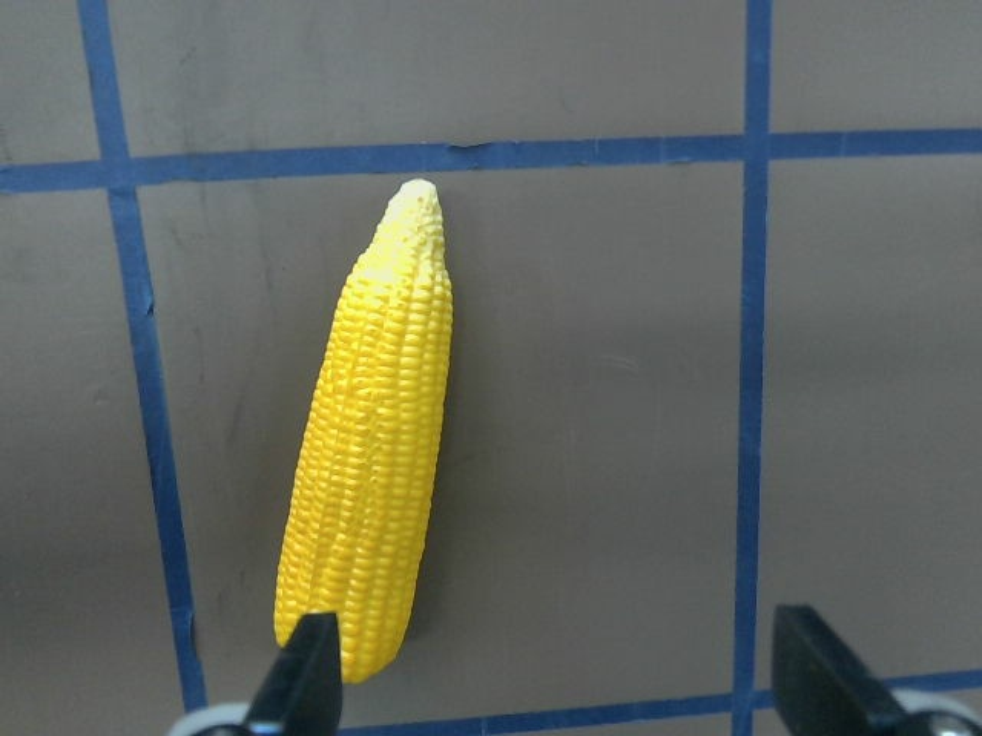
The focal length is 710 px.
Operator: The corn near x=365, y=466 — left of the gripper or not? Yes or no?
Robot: Yes.
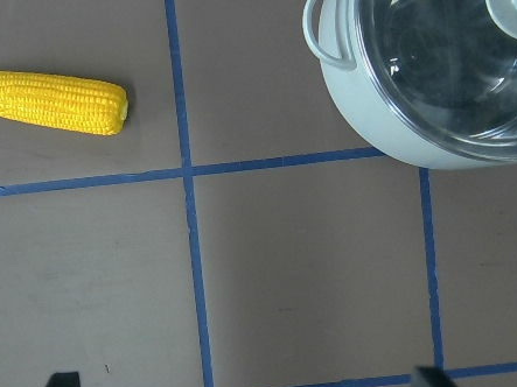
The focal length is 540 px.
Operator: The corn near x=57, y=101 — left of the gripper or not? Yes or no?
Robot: Yes.
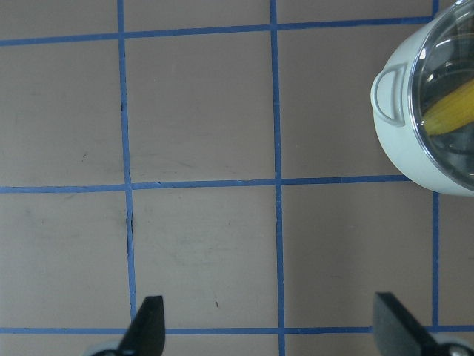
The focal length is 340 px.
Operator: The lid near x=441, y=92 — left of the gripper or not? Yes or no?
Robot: No.
